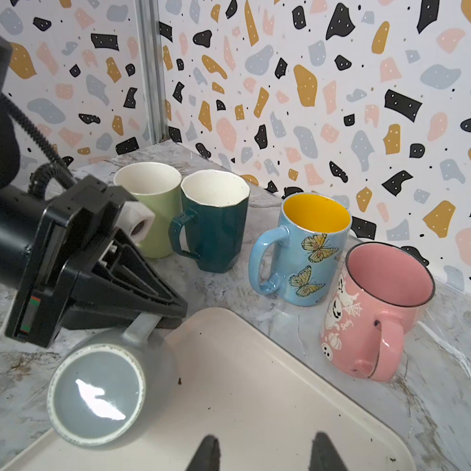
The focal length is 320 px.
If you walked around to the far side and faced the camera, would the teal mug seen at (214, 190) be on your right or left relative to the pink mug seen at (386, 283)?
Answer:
right
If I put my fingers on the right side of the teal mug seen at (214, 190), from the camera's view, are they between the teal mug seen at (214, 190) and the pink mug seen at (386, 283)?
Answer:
yes
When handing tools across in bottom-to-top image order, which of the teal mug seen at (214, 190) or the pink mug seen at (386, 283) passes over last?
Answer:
the teal mug
